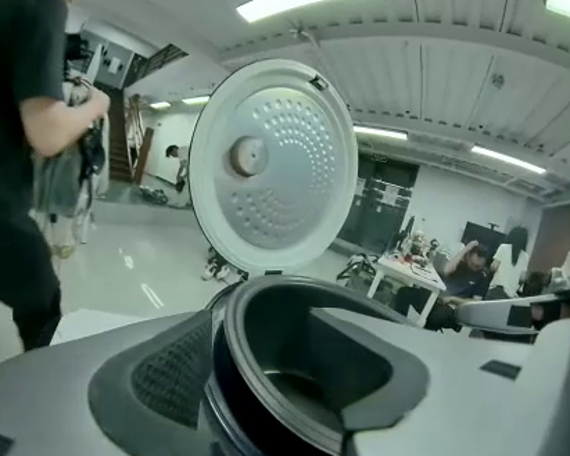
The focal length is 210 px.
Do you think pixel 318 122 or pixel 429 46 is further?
pixel 429 46

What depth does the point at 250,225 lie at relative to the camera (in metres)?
0.24

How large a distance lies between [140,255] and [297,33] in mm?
2686

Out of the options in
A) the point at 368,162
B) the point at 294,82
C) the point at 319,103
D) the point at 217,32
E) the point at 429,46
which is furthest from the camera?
the point at 368,162

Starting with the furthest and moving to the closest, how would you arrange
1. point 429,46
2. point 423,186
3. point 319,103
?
point 423,186 → point 429,46 → point 319,103

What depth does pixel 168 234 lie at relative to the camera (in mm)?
2605

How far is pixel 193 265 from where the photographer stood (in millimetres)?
2109

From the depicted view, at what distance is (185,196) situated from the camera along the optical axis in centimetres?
314.2

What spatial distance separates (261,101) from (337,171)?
16.5 centimetres

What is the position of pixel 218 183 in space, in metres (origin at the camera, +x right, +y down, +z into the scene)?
(-0.066, -0.044, 0.200)

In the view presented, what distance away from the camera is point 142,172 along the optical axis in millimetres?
3647

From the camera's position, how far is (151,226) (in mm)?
2620

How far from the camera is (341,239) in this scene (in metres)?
5.02

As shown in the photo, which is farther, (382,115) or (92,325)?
(382,115)

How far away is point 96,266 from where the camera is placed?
1.38 meters

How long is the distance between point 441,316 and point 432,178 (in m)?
3.43

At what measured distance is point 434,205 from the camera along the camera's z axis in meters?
4.00

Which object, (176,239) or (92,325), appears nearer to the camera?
(92,325)

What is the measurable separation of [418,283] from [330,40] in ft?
7.87

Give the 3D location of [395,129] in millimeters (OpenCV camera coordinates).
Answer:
(1712, -1449, 2827)

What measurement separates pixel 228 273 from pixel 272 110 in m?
2.08

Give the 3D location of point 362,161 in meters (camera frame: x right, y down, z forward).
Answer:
(1.841, -1.528, 4.674)

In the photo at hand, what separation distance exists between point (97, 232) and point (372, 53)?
12.334ft
